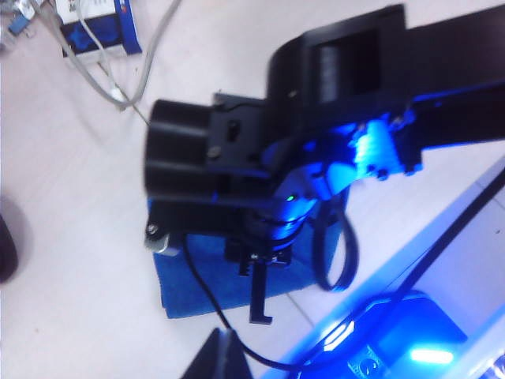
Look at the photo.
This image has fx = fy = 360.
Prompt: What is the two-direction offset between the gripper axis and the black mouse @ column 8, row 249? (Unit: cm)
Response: 27 cm to the left, then 17 cm down.

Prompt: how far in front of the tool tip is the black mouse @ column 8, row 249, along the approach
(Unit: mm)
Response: 243 mm.

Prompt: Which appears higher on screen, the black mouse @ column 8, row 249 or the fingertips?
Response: The black mouse @ column 8, row 249.

